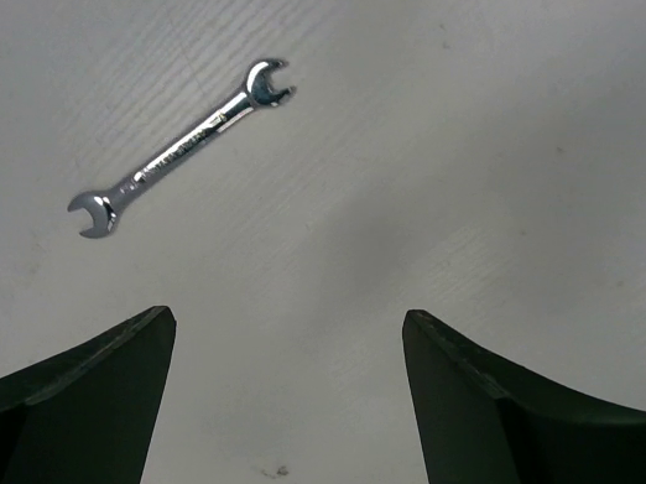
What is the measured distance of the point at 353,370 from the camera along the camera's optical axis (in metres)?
0.26

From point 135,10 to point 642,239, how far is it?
251 millimetres

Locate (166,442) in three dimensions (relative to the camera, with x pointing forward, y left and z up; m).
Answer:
(0.288, 0.096, -0.123)

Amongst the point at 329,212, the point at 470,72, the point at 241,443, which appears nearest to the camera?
the point at 470,72

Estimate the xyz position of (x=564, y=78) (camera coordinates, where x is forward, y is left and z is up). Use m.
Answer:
(0.208, -0.101, 0.068)

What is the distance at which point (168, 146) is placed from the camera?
0.23 metres

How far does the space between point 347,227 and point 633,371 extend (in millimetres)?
164

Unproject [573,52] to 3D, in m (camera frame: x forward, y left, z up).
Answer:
(0.204, -0.103, 0.078)

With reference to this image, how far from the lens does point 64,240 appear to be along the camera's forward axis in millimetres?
251

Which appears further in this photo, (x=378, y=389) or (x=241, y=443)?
(x=241, y=443)

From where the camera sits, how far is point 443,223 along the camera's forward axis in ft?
0.76

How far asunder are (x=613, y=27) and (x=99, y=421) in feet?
0.75

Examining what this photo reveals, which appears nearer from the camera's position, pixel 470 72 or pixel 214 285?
pixel 470 72

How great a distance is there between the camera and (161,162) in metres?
0.23

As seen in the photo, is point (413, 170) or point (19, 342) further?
point (19, 342)

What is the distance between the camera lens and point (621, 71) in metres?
0.20

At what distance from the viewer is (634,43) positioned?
202mm

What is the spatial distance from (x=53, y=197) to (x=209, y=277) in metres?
0.09

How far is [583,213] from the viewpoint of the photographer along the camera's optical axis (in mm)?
224

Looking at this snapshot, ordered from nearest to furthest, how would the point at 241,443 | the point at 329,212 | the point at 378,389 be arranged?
the point at 329,212, the point at 378,389, the point at 241,443

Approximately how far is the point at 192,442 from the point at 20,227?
0.518ft

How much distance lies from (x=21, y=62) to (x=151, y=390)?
18.4cm

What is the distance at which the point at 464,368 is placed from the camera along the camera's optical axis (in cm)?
9.5
